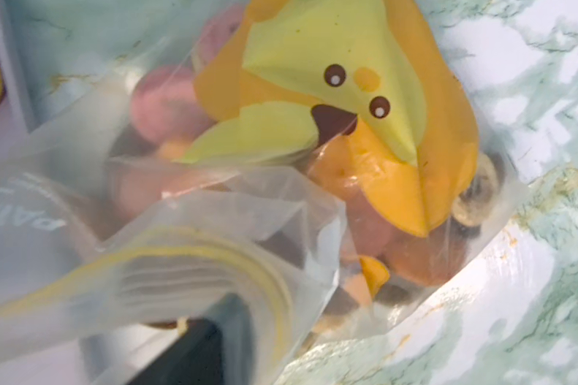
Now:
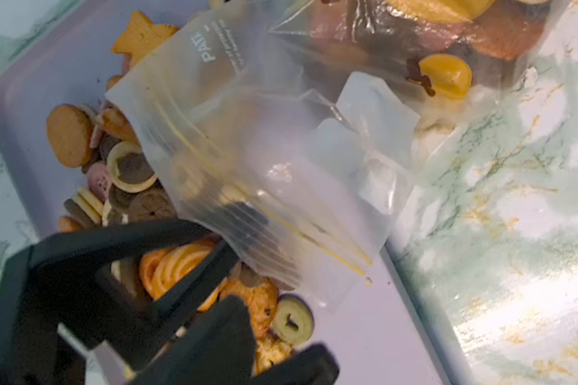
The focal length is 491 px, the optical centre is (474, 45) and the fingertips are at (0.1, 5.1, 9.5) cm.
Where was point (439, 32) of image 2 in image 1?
[379, 231]
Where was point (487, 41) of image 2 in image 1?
[413, 257]
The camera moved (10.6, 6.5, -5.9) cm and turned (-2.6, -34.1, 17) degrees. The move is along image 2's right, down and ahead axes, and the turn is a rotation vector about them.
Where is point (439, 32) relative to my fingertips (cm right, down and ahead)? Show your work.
Same point in image 1: (379, 231)
Lens distortion: small
Corrected for the turn = (379, 231) rotated by (2.6, 34.1, -17) degrees = (742, 198)
Disparity in x = 742 − 439 = 303 px
Pixels from centre = 742 − 474 = 268 px
Depth = (focal length × move right − pixels from centre × move ahead) ÷ disparity = (491 × 10.6 − 268 × (-5.9)) ÷ 303 = (5204.6 − (-1581.2)) ÷ 303 = 6785.8 ÷ 303 = 22.4 cm
Right of the camera = (x − centre x) × depth ÷ focal length = (439 − 474) × 22.4 ÷ 491 = -1.6 cm
Down from the camera = (y − centre y) × depth ÷ focal length = (32 − 45) × 22.4 ÷ 491 = -0.6 cm
From the fingertips = (right, down, depth) − fingertips = (-1.6, -0.6, 22.4) − (0.1, 5.1, 9.5) = (-1.7, -5.7, 12.9) cm
If I closed now, would that point be between the fingertips? no
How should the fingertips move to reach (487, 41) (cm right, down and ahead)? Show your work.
Same point in image 1: (413, 257)
Lens distortion: small
Corrected for the turn = (413, 257) rotated by (2.6, 34.1, -17) degrees = (794, 223)
Disparity in x = 794 − 487 = 307 px
Pixels from centre = 794 − 474 = 320 px
Depth = (focal length × move right − pixels from centre × move ahead) ÷ disparity = (491 × 10.6 − 320 × (-5.9)) ÷ 307 = (5204.6 − (-1888)) ÷ 307 = 7092.6 ÷ 307 = 23.1 cm
Right of the camera = (x − centre x) × depth ÷ focal length = (487 − 474) × 23.1 ÷ 491 = 0.6 cm
Down from the camera = (y − centre y) × depth ÷ focal length = (41 − 45) × 23.1 ÷ 491 = -0.2 cm
From the fingertips = (right, down, depth) − fingertips = (0.6, -0.2, 23.1) − (0.1, 5.1, 9.5) = (0.5, -5.3, 13.6) cm
If I closed now, would that point be between the fingertips? no
